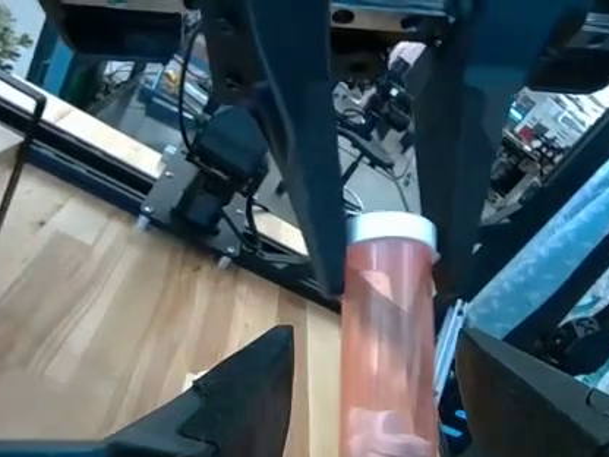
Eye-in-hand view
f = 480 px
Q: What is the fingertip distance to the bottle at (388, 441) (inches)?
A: 0.8 in
